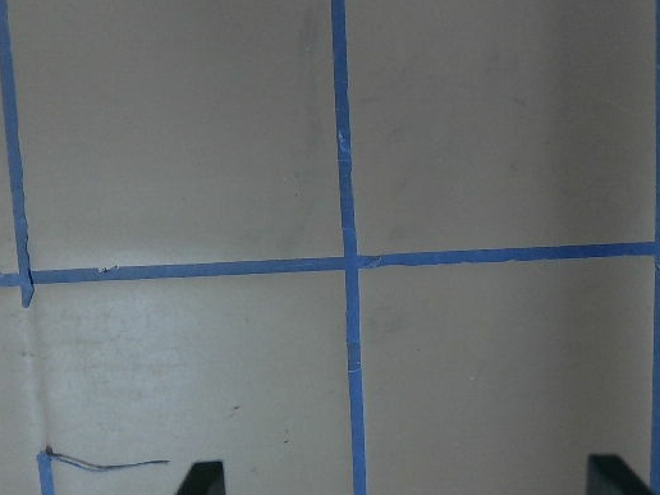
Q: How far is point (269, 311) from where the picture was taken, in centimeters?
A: approx. 45.8 centimeters
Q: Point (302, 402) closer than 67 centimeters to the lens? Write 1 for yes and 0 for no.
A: 1
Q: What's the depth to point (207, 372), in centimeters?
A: approx. 46.5 centimeters
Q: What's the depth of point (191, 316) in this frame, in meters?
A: approx. 0.460 meters
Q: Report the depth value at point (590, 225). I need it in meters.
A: approx. 0.444 meters
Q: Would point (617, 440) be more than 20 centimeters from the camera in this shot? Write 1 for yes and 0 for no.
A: 1
